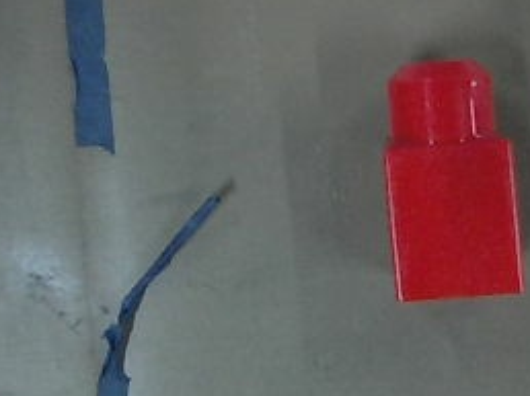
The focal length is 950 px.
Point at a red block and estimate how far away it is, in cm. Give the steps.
Location: (450, 187)
Opposite edges: (440, 61), (460, 296)
Size in pixels = √((460 − 440)² + (296 − 61)²) = 236 px
Actual size ≈ 5.8 cm
Depth = focal length × actual size / size in pixels = 950 × 5.8 / 236 = 23.3 cm
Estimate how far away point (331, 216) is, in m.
0.26
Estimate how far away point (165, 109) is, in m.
0.26
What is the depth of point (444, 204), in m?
0.23
